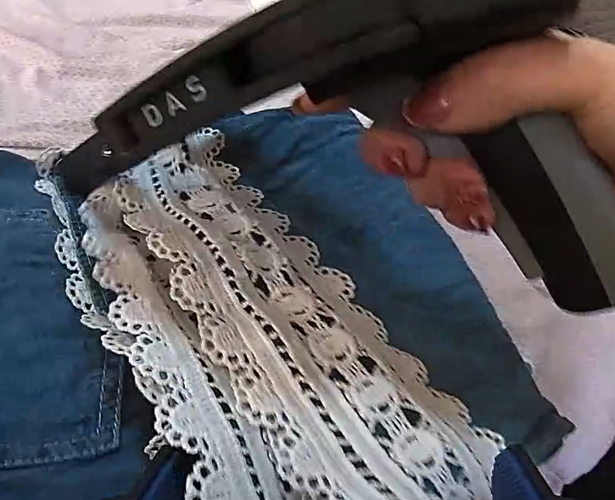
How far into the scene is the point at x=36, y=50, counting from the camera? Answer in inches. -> 11.5 inches
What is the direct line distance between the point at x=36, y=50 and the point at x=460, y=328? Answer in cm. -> 34.0 centimeters
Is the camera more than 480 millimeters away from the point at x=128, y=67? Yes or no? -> no
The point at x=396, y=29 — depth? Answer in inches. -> 4.1 inches
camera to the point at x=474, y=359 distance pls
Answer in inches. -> 7.3 inches
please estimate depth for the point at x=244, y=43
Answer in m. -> 0.111 meters
